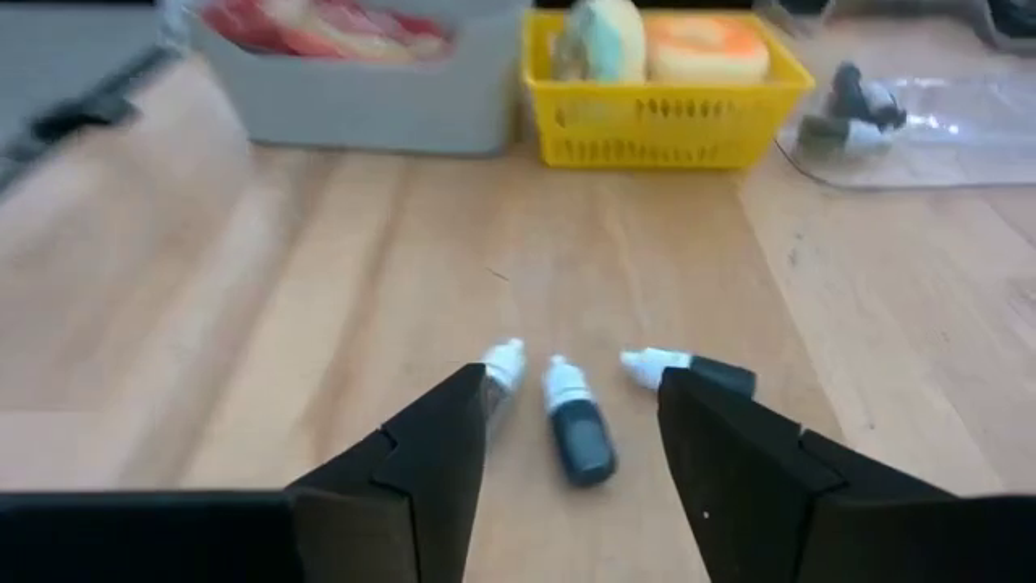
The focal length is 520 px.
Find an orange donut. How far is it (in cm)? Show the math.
Pixel: (706, 49)
Edges: (648, 50), (766, 50)
Size in pixels = 766 - 648 = 118 px
Physical size ≈ 6.9 cm
Depth = focal length · physical size / size in pixels = 520 · 6.9 / 118 = 30.4 cm
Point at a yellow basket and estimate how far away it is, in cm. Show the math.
Pixel: (612, 127)
Edges: (529, 88), (806, 91)
Size in pixels = √((806 - 529)² + (91 - 88)²) = 277 px
Physical size ≈ 14.4 cm
Depth = focal length · physical size / size in pixels = 520 · 14.4 / 277 = 27.0 cm
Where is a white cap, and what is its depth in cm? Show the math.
Pixel: (645, 363)
Edges: (656, 348), (656, 389)
Size in pixels = 389 - 348 = 41 px
Physical size ≈ 1.5 cm
Depth = focal length · physical size / size in pixels = 520 · 1.5 / 41 = 19.0 cm
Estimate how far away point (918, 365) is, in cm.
21.2
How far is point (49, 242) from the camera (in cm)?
26.8
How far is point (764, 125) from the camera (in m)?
0.286
